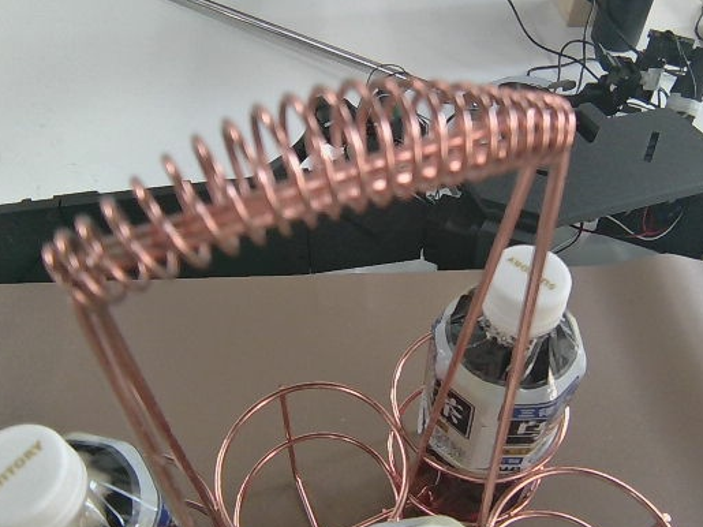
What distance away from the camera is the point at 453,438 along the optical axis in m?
0.275

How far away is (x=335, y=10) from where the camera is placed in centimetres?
101.3

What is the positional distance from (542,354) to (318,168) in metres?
0.139

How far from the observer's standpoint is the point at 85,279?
13.0 cm

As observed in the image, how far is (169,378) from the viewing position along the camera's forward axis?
0.439m

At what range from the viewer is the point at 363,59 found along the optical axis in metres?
0.872

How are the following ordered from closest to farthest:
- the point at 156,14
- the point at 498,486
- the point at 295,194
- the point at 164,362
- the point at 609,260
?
the point at 295,194, the point at 498,486, the point at 164,362, the point at 609,260, the point at 156,14

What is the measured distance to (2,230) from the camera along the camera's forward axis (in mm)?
503

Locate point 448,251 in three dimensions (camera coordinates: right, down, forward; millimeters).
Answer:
(86, -10, 559)

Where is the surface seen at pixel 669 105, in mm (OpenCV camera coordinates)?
(379, -188, 739)

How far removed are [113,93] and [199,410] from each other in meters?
0.573

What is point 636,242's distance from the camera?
0.638 m

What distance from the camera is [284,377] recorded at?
438 mm

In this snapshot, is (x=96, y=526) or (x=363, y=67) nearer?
(x=96, y=526)

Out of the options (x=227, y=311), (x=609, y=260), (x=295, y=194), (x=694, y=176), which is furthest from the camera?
(x=609, y=260)

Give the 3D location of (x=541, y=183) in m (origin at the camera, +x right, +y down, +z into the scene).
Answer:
(0.160, -0.068, 0.530)

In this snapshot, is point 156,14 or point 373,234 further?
point 156,14

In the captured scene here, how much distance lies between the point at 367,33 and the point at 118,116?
38.7cm

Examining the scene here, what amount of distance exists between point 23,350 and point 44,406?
53 mm

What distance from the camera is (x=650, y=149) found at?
56.3cm

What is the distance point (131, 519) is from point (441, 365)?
0.127 m

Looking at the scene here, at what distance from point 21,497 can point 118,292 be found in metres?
0.101

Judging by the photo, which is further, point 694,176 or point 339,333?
point 694,176
